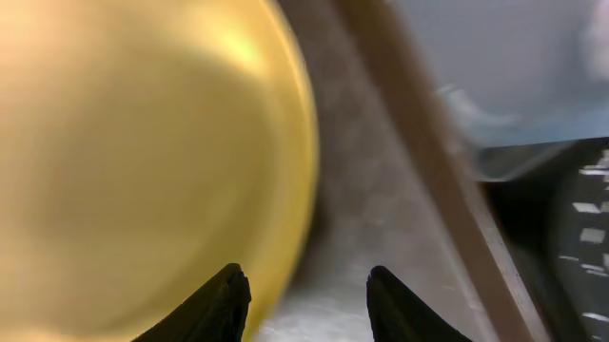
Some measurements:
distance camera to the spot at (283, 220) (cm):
11.7
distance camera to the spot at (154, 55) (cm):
11.1
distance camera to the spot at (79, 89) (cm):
10.7
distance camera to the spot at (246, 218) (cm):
11.6
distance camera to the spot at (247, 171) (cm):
11.6
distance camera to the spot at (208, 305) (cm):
6.7
